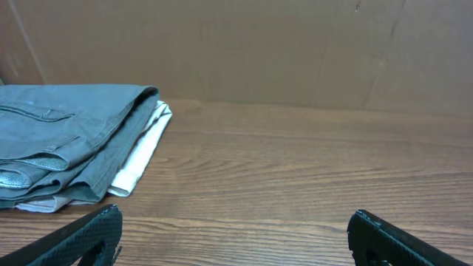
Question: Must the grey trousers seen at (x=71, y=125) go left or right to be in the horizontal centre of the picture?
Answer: Right

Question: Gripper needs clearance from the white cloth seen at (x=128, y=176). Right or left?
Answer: Right

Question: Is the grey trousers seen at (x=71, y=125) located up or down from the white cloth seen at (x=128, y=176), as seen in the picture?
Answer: Up

